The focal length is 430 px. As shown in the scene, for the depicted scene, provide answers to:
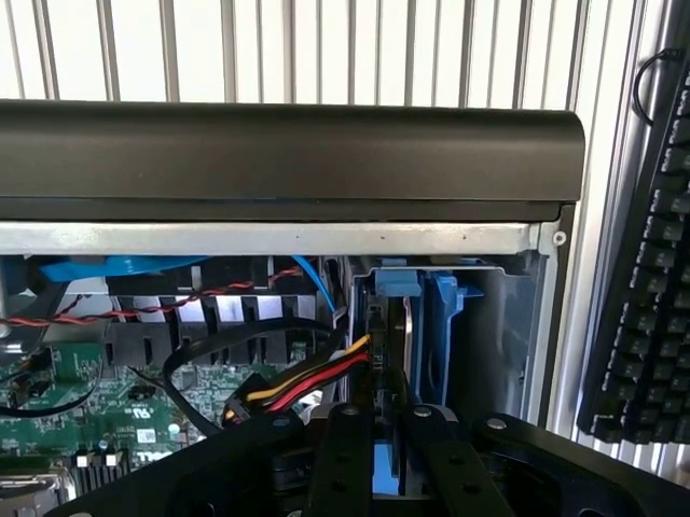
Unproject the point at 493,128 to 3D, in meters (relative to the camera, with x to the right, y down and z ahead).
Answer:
(0.049, -0.044, 0.139)

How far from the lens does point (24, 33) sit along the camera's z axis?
10.83 inches

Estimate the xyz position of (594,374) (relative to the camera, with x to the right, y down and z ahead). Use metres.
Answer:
(0.202, 0.090, 0.339)

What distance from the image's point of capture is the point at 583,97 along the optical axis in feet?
0.99

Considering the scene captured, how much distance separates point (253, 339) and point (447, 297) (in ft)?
0.36

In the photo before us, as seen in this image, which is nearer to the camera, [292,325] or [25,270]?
[25,270]

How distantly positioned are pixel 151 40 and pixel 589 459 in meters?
0.33

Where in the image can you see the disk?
[389,479]

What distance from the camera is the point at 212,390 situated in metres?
0.32

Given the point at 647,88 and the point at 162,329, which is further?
the point at 647,88

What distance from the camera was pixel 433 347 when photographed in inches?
8.13

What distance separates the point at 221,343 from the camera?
219 millimetres

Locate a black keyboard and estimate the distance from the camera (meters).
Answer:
[647,269], 0.303 meters

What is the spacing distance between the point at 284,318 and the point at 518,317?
0.372ft

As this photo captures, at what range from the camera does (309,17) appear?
28.2 centimetres

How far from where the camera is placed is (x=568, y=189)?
141 millimetres

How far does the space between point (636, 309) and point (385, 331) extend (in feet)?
0.80

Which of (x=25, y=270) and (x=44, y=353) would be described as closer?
(x=25, y=270)

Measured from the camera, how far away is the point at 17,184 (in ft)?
0.43
